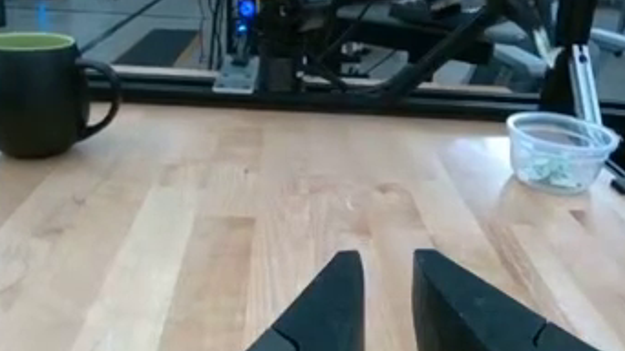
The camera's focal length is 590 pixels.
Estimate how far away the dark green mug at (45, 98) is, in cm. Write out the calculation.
Actual span ≈ 11.7 cm
Endpoints: (45, 33), (45, 156)
Span in pixels = 156 − 33 = 123 px
Depth = focal length × actual span / span in pixels = 590 × 11.7 / 123 = 56.1 cm
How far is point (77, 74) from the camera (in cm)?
55.4
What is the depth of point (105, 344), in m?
0.337
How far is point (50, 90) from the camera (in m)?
0.530
